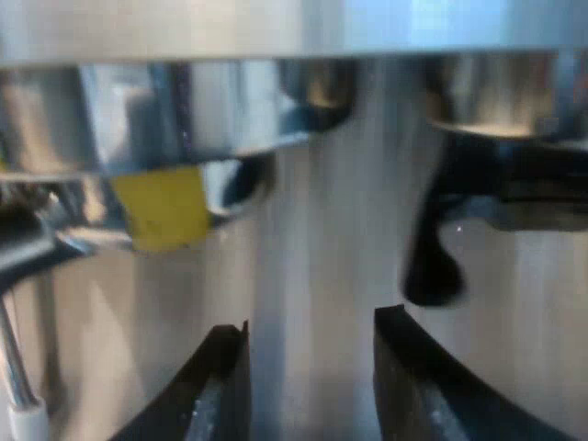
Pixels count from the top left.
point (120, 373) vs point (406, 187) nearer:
Point (406, 187).
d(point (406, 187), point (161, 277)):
9.1 centimetres.
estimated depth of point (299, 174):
18.4 centimetres.
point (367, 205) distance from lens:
18.4 centimetres.
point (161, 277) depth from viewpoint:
20.0 centimetres.
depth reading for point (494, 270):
17.9 centimetres.
